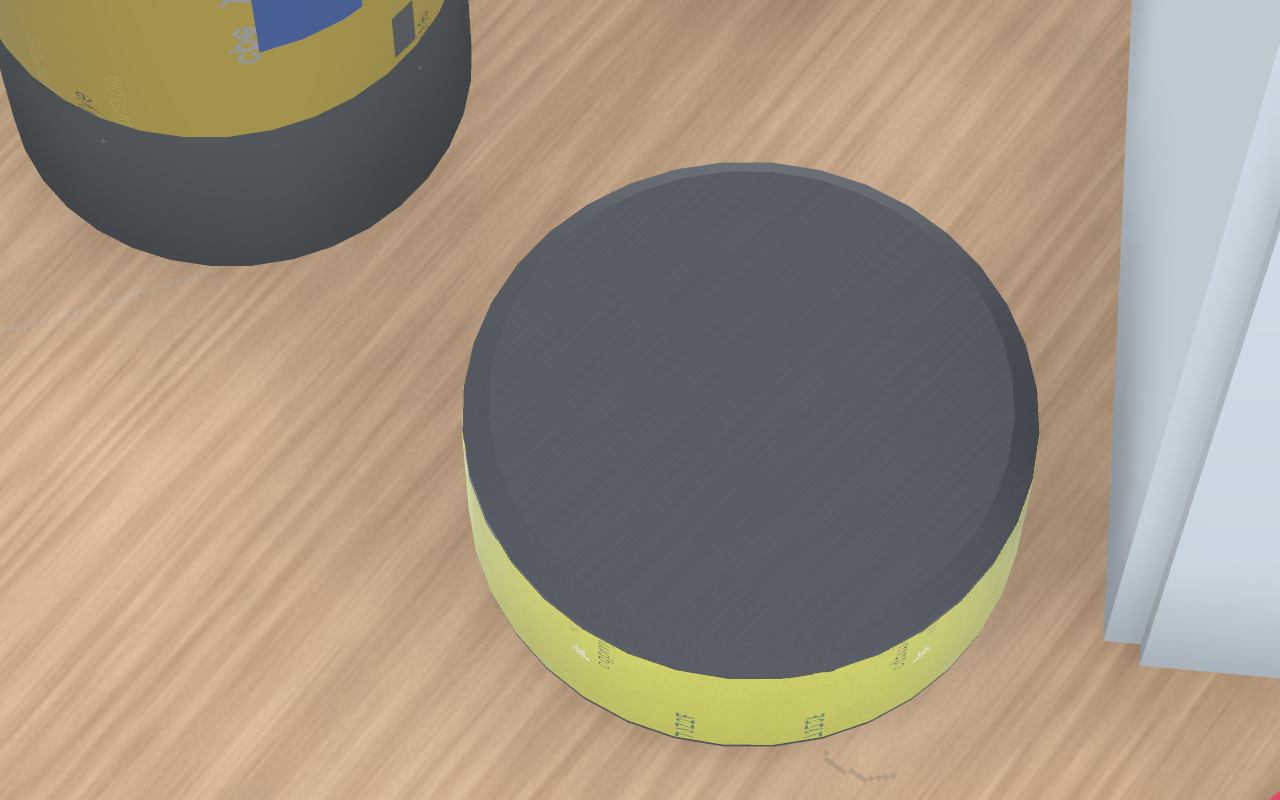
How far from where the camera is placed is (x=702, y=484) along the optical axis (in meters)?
0.532

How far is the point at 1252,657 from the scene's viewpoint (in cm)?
55.0

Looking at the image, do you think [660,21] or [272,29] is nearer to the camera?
[272,29]

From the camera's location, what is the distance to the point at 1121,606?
547mm

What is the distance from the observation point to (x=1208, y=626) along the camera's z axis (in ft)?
1.778

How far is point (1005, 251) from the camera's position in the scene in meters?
0.590

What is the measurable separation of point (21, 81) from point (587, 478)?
0.111 m

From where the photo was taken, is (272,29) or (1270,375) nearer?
(1270,375)

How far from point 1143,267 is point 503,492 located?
0.333ft

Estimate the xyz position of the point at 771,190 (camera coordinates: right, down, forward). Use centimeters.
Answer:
(2.0, -3.2, 55.4)

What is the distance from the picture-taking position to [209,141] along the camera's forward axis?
21.79 inches

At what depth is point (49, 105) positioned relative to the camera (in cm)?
56.2

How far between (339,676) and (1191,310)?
0.151 m

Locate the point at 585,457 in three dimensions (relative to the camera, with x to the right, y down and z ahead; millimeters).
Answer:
(-8, 8, 534)

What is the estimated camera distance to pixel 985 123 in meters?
0.600

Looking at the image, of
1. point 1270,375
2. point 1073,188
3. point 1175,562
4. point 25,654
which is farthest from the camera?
point 1073,188

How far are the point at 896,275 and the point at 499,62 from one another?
0.302ft

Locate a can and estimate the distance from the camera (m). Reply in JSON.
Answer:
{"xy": [748, 452], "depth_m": 0.534}
